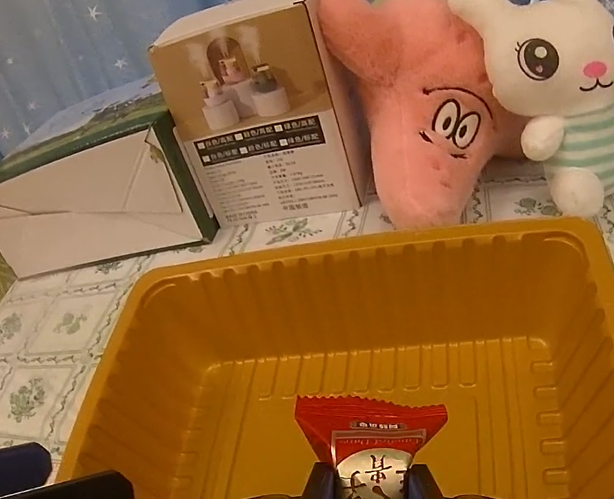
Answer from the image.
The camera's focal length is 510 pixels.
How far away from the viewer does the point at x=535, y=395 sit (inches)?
The depth is 9.6 inches.
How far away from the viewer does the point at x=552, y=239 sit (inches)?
The depth is 9.5 inches.
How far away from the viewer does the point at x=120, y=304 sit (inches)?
The depth is 17.2 inches.
